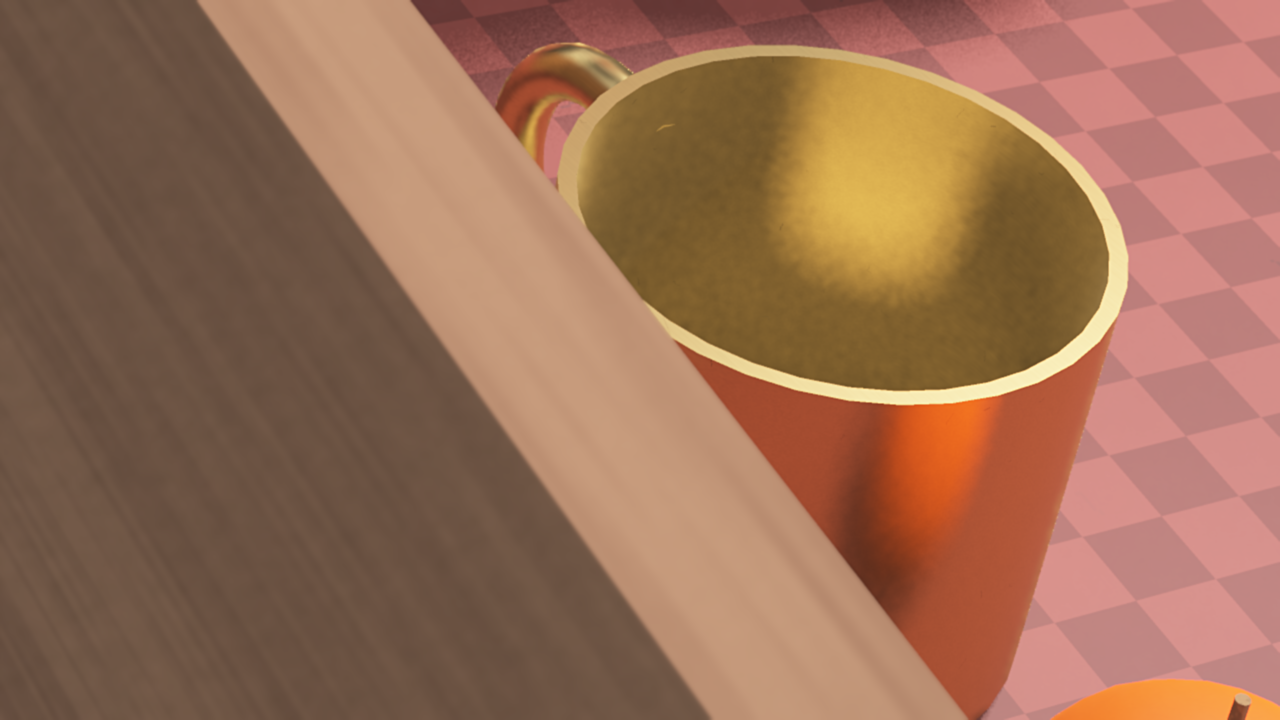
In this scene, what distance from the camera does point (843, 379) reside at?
2.340ft

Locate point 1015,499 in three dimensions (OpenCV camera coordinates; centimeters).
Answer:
(5.9, 2.2, 63.2)

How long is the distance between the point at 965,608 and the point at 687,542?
0.312 metres

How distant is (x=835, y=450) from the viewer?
610mm

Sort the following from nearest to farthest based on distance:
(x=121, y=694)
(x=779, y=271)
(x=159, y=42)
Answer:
1. (x=159, y=42)
2. (x=121, y=694)
3. (x=779, y=271)

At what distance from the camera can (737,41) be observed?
0.814m

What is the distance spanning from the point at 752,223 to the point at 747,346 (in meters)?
0.028

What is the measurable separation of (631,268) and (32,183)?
261 millimetres

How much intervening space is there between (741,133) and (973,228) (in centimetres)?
4.2

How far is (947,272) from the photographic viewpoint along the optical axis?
0.690 metres

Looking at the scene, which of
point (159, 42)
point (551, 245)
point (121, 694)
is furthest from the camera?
point (121, 694)

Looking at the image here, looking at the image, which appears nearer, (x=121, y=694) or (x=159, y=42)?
(x=159, y=42)

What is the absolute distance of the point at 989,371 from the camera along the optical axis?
0.691 meters

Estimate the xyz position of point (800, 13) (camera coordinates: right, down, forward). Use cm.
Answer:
(3.3, -7.1, 82.6)

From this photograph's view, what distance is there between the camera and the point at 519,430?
1.127ft

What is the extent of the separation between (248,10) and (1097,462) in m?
0.368

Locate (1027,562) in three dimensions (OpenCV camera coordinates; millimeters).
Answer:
(62, 33, 652)

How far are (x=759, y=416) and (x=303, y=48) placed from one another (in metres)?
0.236

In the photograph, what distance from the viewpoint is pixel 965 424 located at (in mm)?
612

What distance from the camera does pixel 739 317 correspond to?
70.7 centimetres

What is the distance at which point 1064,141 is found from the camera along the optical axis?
80.6 cm

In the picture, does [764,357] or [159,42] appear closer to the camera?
[159,42]
